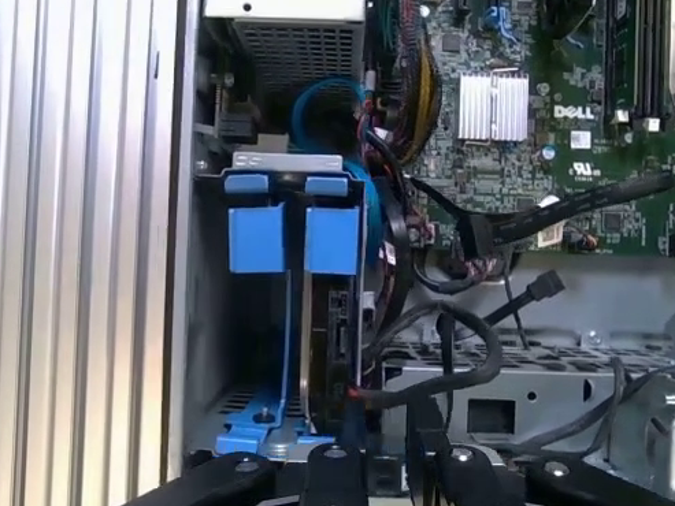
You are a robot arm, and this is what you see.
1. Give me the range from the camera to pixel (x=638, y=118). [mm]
approximately 335 millimetres
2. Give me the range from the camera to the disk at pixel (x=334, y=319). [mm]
approximately 221 millimetres
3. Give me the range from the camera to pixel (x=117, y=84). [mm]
approximately 376 millimetres
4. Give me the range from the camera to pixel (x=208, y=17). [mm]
approximately 208 millimetres
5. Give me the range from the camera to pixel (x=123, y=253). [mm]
approximately 373 millimetres
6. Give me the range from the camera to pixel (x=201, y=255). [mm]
approximately 237 millimetres
